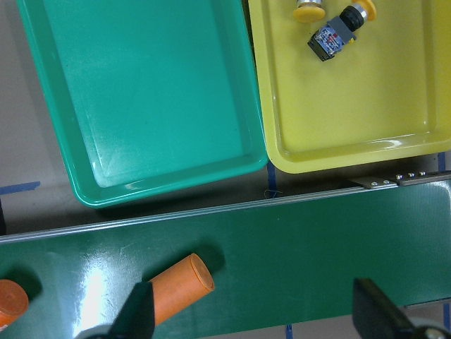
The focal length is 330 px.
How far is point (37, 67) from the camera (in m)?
0.375
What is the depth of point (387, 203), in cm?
37.9
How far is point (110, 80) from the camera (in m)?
0.407
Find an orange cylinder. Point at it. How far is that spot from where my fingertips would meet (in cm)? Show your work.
Where the fingertips would meet: pixel (251, 290), depth ≈ 16.0 cm
Orange cylinder: pixel (187, 282), depth ≈ 35.0 cm
Ahead = object depth − fingertip depth = 35.0 − 16.0 = 19.0 cm
Right of the fingertips ≈ -5.7 cm
Down from the fingertips ≈ 6.3 cm
Distance = √(ahead² + right² + down²) = √(19.0² + (-5.7)² + 6.3²) = 20.8 cm
